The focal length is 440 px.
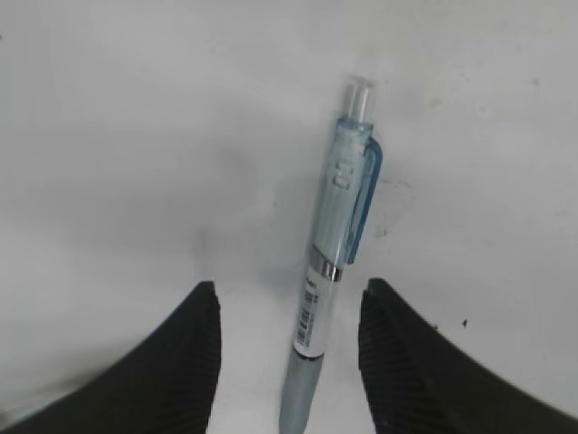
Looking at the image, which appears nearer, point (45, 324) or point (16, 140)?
point (16, 140)

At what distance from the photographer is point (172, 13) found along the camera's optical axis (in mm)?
123

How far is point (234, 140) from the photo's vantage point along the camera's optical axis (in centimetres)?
13.9

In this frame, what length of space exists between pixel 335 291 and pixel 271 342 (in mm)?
37

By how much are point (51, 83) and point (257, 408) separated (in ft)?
0.47

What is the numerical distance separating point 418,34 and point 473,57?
0.02 m

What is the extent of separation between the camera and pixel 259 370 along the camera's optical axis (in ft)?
0.58

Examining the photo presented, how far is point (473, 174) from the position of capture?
14.2cm

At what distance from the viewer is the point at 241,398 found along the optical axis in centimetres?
18.5

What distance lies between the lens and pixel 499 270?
0.16 meters

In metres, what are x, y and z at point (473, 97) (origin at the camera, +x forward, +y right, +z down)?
(0.131, 0.055, -0.035)

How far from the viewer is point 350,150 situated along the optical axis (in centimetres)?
13.2

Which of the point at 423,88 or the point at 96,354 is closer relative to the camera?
the point at 423,88

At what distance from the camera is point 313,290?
151 millimetres

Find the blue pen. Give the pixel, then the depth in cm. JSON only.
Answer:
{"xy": [327, 272], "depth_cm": 14.7}

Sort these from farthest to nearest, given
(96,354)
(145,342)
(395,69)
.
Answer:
(96,354) > (395,69) > (145,342)

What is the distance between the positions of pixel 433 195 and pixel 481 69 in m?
0.04

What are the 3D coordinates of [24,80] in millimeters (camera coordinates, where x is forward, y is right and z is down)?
(132, -78, -41)
